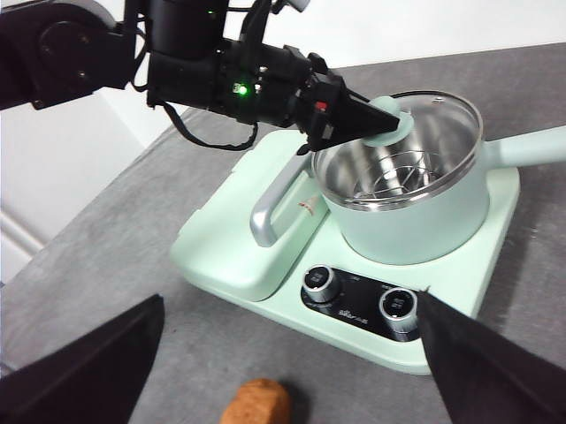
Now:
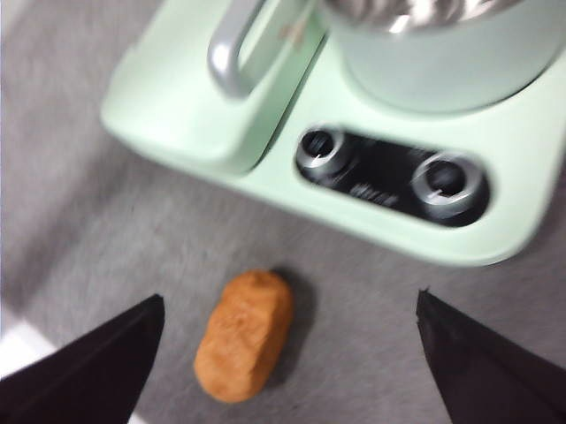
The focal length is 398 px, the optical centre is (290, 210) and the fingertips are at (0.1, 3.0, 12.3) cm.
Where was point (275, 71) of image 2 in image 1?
[293, 229]
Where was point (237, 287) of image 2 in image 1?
[248, 388]
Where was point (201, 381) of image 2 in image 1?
out of view
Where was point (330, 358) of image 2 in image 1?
out of view
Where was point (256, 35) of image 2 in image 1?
[284, 205]
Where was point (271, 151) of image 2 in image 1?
[284, 285]
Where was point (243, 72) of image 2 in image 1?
[273, 227]
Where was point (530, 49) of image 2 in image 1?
[455, 224]
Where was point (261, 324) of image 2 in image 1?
[262, 417]
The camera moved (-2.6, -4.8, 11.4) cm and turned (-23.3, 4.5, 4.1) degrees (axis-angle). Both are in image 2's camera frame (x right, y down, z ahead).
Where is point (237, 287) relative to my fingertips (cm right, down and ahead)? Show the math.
Same point in image 1: (248, 388)
Lens distortion: small
With the camera's turn undone = (248, 388) rotated by (23.3, -4.5, -4.1) degrees = (227, 220)
Parallax in y = 220 − 287 = -67 px
Pixels from centre = 220 − 210 = 10 px
Depth = (focal length × move down − pixels from centre × move ahead) / parallax = (398 × (-4.8) − 10 × 11.4) / (-67) = (-1910.4 − 114) / (-67) = -2024.4 / (-67) = 30.2 cm
Right of the camera = (x − centre x) × depth / focal length = (237 − 290) × 30.2 / 398 = -4.0 cm
Down from the camera = (y − centre y) × depth / focal length = (287 − 210) × 30.2 / 398 = 5.8 cm
From the fingertips = (right, down, depth) − fingertips = (-4.0, 5.8, 30.2) − (0.1, 3.0, 12.3) = (-4.1, 2.8, 17.9) cm
Between the fingers? no
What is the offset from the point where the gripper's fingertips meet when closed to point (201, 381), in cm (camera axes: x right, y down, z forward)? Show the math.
Same point in image 1: out of view, so can't triangulate
Estimated depth ≈ 27.4 cm
Right of the camera = (x − centre x) × depth / focal length = (201 − 290) × 27.4 / 398 = -6.1 cm
Down from the camera = (y − centre y) × depth / focal length = (381 − 210) × 27.4 / 398 = 11.8 cm
From the fingertips = (right, down, depth) − fingertips = (-6.1, 11.8, 27.4) − (0.1, 3.0, 12.3) = (-6.2, 8.8, 15.1) cm
Between the fingers? no
